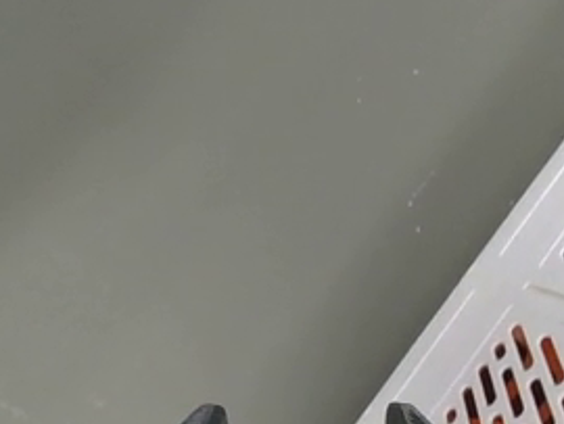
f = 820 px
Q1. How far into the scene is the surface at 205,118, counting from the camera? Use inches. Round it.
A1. 13 in

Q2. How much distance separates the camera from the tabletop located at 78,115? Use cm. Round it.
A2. 31 cm

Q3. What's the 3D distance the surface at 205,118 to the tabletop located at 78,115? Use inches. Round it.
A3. 2 in

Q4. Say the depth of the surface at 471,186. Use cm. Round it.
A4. 37 cm

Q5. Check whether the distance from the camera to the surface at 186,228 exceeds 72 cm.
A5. No

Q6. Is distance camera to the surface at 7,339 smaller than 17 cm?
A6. No

